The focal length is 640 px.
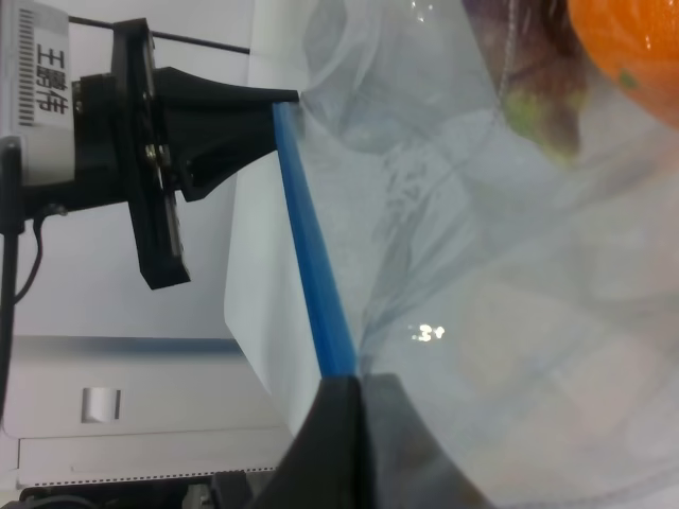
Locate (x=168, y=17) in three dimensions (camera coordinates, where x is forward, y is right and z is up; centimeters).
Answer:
(73.3, -19.2, 27.4)

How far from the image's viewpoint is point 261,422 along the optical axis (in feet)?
4.573

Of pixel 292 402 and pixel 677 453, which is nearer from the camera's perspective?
pixel 677 453

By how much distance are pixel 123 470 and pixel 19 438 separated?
0.702ft

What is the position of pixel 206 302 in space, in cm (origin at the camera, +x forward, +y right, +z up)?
(83.4, -17.1, -5.7)

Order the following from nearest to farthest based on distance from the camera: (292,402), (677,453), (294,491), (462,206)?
(294,491) → (677,453) → (462,206) → (292,402)

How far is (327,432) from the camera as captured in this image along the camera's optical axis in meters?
0.094

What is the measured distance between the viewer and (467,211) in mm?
336

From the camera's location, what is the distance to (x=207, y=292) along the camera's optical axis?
2.723ft

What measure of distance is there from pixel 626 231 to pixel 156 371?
1.179 meters

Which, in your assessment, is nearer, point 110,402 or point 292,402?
point 292,402

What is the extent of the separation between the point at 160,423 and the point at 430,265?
3.658 feet

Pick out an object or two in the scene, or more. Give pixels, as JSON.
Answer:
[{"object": "strip", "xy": [313, 275]}]

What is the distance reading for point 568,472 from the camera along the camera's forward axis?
25.2cm

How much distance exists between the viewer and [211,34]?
0.751 m

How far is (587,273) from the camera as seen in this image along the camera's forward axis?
26.1 centimetres

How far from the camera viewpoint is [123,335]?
32.19 inches

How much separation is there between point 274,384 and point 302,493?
1.749ft
